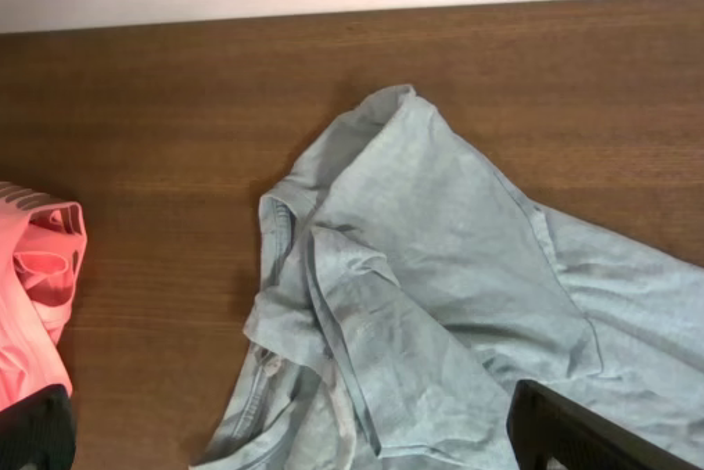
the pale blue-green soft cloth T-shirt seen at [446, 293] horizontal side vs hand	Right
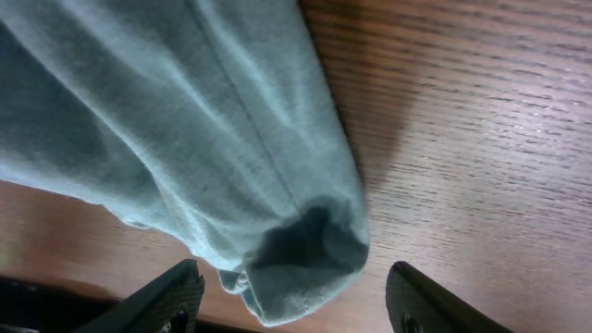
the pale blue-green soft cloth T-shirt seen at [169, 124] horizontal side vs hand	Left
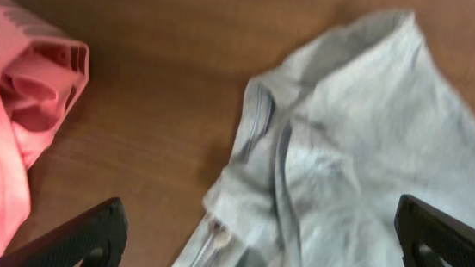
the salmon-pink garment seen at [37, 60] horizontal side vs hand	Left
